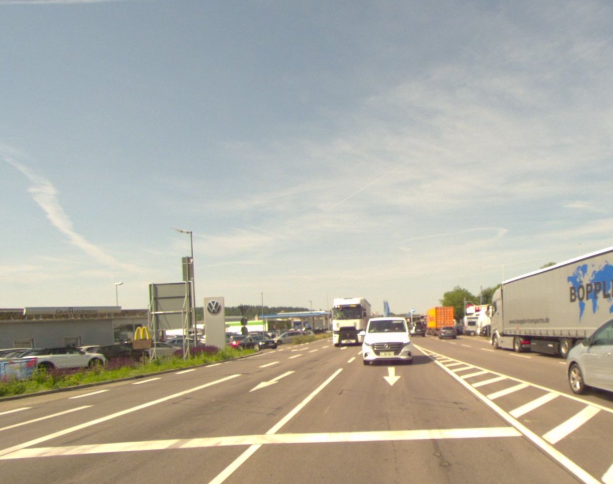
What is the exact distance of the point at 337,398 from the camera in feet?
33.6

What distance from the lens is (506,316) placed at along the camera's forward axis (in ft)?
80.8

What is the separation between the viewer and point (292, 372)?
1716cm

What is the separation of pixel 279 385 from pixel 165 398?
9.95 feet

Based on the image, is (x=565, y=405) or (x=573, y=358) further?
(x=573, y=358)

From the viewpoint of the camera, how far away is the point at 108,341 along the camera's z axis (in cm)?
4011

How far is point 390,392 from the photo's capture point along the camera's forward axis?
10.6 m

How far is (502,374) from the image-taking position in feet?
43.8

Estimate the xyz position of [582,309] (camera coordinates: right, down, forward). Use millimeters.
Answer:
(10413, 2397, 15596)

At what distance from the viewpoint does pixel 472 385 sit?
1090 cm

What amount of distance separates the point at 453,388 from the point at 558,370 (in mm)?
6005

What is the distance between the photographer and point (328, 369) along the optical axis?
17200mm

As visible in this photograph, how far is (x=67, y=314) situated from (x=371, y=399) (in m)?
35.3

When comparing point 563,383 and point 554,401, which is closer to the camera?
point 554,401

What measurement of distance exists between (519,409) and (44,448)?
8.04m

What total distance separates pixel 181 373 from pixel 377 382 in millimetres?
10868

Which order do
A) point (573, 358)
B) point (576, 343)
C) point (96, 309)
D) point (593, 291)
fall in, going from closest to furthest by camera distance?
point (593, 291), point (576, 343), point (573, 358), point (96, 309)

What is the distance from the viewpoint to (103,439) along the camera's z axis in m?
7.86

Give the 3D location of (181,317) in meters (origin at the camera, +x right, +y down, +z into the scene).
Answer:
(-6.24, 4.08, 25.17)

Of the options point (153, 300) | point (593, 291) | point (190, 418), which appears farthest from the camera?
point (153, 300)

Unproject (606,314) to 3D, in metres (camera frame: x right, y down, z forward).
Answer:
(10.15, 2.32, 13.81)

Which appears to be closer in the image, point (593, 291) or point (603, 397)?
point (603, 397)

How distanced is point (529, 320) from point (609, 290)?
7.48m
